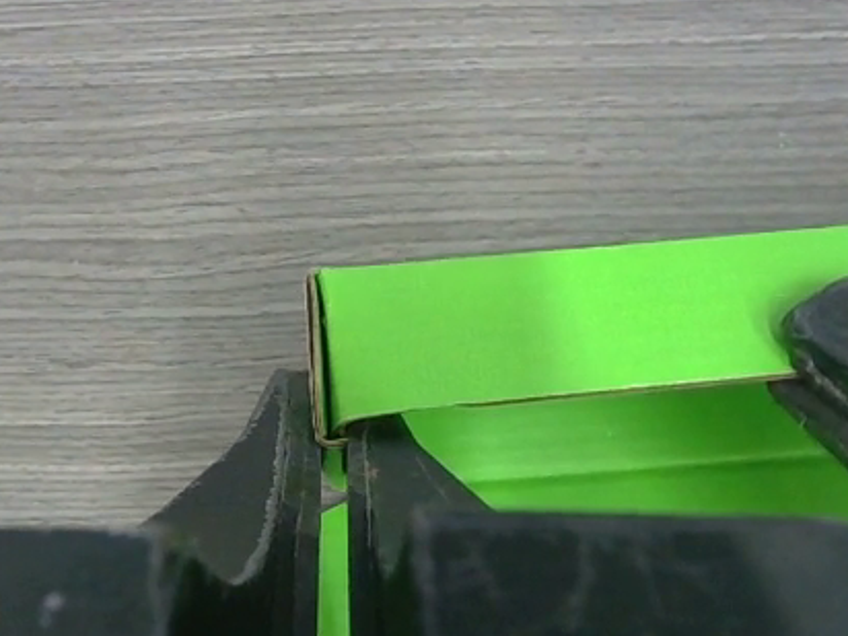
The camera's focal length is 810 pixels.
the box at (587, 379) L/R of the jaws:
right
